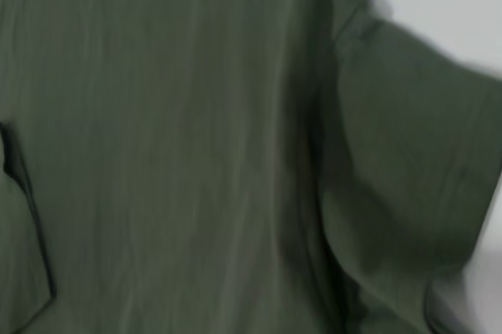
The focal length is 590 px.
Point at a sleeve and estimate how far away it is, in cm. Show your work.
Location: (416, 128)
Edges: (320, 165), (484, 217)
Size in the image = √((484 − 320)² + (217 − 165)²) = 172 px
Real size ≈ 7.9 cm
Distance = focal length × real size / size in the image = 590 × 7.9 / 172 = 27.1 cm
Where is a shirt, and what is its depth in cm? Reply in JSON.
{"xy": [220, 159], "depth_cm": 34.4}
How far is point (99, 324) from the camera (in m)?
0.406
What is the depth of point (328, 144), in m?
0.290
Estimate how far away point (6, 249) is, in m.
0.510
